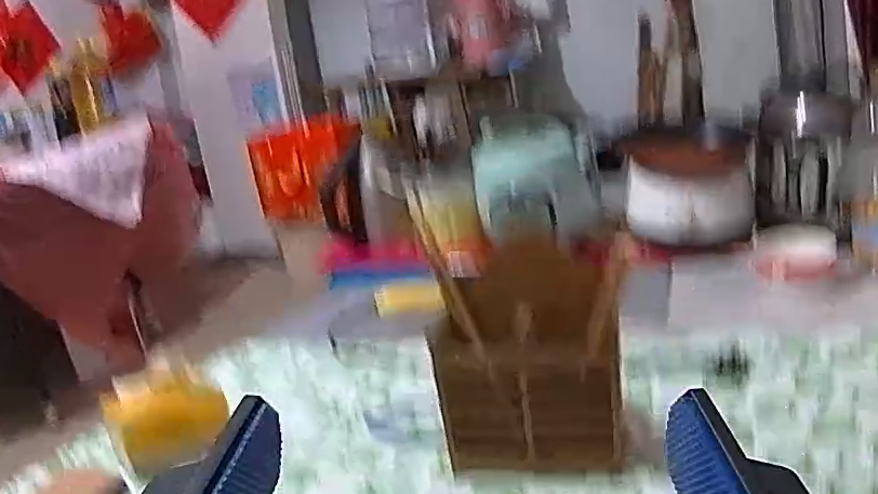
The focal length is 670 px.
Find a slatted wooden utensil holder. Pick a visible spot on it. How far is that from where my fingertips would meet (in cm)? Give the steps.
Where the fingertips would meet: pixel (480, 415), depth ≈ 12.9 cm
Slatted wooden utensil holder: pixel (530, 396), depth ≈ 50.6 cm
Forward = object depth - fingertip depth = 50.6 - 12.9 = 37.7 cm
Right of the fingertips ≈ 4.2 cm
Down from the fingertips ≈ 9.1 cm
Distance = √(forward² + right² + down²) = √(37.7² + 4.2² + 9.1²) = 39.0 cm
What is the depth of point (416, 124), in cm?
235.0
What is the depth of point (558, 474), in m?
0.518
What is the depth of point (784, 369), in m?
0.621
